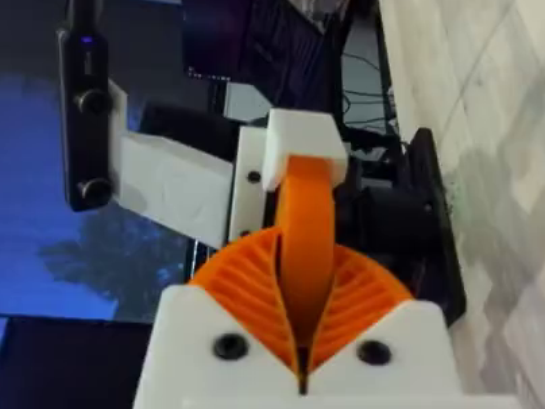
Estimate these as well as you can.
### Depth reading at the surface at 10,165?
The range from the camera to the surface at 10,165 is 2.52 m.

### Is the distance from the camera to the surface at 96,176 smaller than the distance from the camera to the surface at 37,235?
Yes

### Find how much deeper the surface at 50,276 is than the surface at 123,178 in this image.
The extra depth of the surface at 50,276 over the surface at 123,178 is 1.93 m.

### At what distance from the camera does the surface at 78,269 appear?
From where the picture was taken, the surface at 78,269 is about 2.31 m away.

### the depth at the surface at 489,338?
The estimated depth of the surface at 489,338 from the camera is 0.35 m.

